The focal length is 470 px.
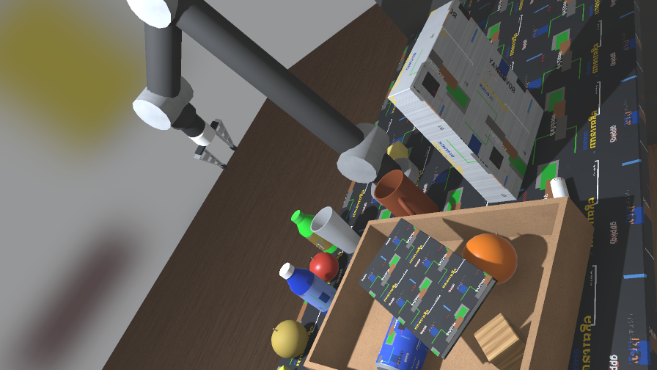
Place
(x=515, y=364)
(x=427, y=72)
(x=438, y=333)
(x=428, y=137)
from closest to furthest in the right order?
(x=515, y=364), (x=438, y=333), (x=427, y=72), (x=428, y=137)

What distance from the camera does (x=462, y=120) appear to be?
0.723 metres

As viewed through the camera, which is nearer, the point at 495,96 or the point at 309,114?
the point at 495,96

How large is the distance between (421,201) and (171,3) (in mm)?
578

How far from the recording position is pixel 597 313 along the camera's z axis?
1.867 feet

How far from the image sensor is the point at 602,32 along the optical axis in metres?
0.888

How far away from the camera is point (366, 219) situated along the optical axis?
3.563 ft

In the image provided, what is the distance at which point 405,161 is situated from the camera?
1052 millimetres

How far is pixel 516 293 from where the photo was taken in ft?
2.186

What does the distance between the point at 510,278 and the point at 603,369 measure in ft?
0.597

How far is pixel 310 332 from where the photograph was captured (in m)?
0.975

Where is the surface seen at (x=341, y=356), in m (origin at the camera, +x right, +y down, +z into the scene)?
(0.023, 0.307, 0.836)

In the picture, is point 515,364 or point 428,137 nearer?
point 515,364

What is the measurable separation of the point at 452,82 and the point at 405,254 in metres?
0.275

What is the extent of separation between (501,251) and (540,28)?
0.640 metres

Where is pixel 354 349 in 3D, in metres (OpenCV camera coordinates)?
(0.047, 0.297, 0.839)

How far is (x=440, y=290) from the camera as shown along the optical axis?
0.653 metres
